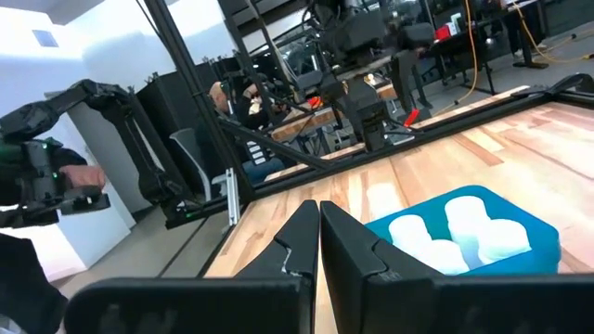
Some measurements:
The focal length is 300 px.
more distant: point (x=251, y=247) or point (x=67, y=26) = Point (x=67, y=26)
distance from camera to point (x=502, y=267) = 0.239 meters
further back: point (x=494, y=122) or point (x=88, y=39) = Point (x=88, y=39)
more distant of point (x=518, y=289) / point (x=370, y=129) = Point (x=370, y=129)
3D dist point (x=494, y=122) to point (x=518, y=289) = 0.740 meters
